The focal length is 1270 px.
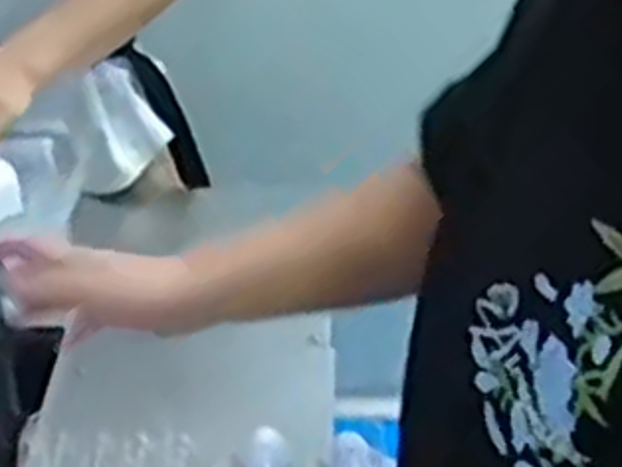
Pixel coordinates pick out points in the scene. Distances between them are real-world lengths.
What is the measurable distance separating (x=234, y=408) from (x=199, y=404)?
0.03 metres

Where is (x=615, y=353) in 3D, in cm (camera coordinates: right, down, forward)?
(10.9, 4.3, 47.1)

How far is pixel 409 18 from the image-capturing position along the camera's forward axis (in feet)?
4.99

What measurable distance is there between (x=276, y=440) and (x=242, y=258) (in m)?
0.28

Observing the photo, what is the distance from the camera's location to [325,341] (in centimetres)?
114.7

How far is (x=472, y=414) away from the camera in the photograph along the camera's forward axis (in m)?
0.59

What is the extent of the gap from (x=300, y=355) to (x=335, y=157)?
66.7cm

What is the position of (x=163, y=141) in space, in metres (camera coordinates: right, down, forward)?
(-0.163, -0.102, 1.406)

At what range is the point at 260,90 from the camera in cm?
176.0

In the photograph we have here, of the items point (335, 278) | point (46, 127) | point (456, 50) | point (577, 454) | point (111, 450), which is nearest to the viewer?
point (577, 454)

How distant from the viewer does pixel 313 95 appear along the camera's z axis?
1716 millimetres

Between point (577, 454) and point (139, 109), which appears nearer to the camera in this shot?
point (577, 454)

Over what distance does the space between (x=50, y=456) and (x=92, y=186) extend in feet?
1.48

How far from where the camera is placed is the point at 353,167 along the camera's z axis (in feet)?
5.78

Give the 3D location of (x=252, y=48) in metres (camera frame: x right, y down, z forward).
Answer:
(-0.078, -0.246, 1.705)

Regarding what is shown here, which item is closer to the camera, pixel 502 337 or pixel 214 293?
pixel 502 337

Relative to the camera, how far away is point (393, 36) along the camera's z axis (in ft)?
5.12

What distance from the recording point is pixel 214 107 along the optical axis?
181.0 centimetres

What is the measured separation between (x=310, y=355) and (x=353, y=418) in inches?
4.79

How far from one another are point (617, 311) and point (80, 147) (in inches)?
38.22

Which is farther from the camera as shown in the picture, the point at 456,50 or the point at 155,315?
the point at 456,50

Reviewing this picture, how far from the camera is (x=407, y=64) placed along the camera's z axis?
1584 millimetres

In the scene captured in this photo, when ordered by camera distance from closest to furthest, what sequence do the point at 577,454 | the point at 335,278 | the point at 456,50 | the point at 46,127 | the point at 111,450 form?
the point at 577,454 < the point at 335,278 < the point at 111,450 < the point at 46,127 < the point at 456,50
